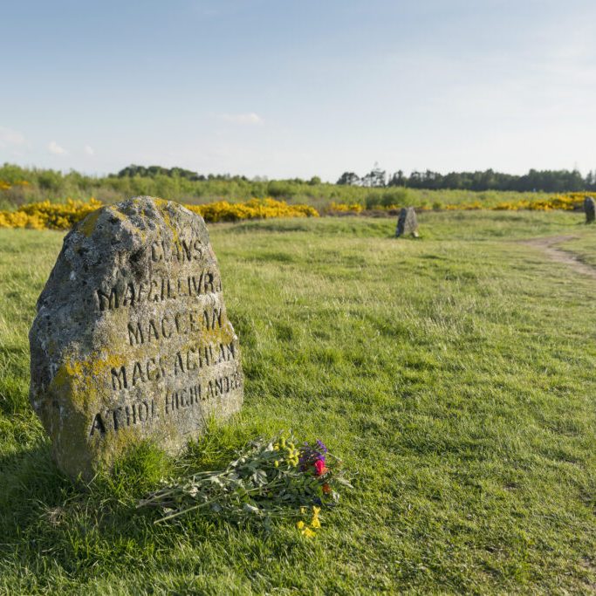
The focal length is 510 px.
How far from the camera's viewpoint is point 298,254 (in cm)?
1418

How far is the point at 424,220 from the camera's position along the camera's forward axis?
97.5ft

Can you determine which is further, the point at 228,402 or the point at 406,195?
the point at 406,195

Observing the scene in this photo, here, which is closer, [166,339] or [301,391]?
[166,339]

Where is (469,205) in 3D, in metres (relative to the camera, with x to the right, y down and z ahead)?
(13.62, -7.36, 40.25)

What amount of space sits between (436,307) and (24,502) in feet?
22.2

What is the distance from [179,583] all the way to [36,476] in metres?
1.46

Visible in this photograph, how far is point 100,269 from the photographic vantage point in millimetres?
3604

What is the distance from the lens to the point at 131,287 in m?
3.80

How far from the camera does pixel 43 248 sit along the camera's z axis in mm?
13867

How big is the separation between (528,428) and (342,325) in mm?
3209

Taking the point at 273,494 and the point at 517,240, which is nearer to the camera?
the point at 273,494

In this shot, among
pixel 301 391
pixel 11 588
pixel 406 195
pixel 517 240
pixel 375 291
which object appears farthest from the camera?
pixel 406 195

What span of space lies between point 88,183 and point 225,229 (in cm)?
1700

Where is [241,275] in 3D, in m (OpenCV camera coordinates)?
(-1.20, -0.48, 10.66)

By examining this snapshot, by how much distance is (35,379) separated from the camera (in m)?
3.63

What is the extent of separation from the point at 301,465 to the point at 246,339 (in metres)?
3.22

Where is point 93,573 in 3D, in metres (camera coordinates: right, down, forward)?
(-1.27, 1.72, 3.14)

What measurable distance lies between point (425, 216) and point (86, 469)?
2943cm

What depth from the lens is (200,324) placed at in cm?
433

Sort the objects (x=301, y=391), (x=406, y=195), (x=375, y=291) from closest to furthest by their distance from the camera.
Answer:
(x=301, y=391) < (x=375, y=291) < (x=406, y=195)

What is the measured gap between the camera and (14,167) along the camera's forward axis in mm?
34062

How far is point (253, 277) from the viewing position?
10484 millimetres
